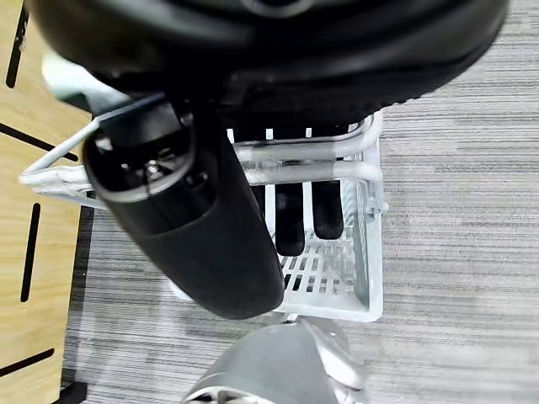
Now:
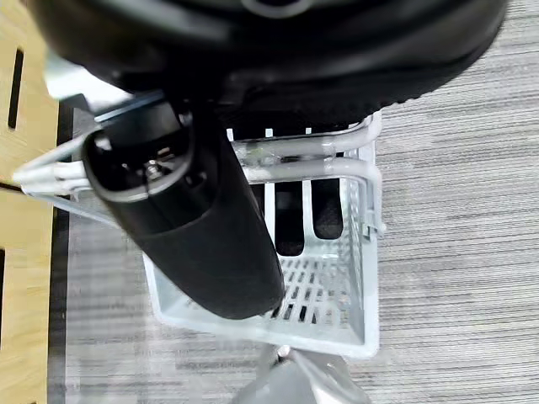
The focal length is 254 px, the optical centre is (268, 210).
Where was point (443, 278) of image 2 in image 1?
[450, 280]
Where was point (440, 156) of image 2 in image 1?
[463, 162]
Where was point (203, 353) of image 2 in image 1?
[212, 323]
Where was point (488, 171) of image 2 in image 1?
[508, 182]
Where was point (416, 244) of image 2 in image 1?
[428, 245]
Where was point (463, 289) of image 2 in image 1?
[468, 292]
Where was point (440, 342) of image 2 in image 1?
[439, 339]
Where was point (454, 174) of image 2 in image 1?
[474, 182]
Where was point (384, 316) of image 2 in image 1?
[388, 309]
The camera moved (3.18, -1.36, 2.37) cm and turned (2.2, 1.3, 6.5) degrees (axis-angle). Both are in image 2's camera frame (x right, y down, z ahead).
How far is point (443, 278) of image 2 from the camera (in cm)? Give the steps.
Match in image 1: (450, 280)
Lens distortion: small
Corrected for the turn = (450, 280) rotated by (-2.2, -1.3, -6.5) degrees = (450, 269)
Disparity in y = 269 − 278 = -9 px, too small to triangulate
Depth ≈ 53.1 cm
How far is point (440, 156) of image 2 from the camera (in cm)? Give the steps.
Match in image 1: (463, 162)
Lens distortion: small
Corrected for the turn = (463, 162) rotated by (-2.2, -1.3, -6.5) degrees = (447, 152)
Disparity in x = 447 − 440 = 7 px, too small to triangulate
Depth ≈ 56.5 cm
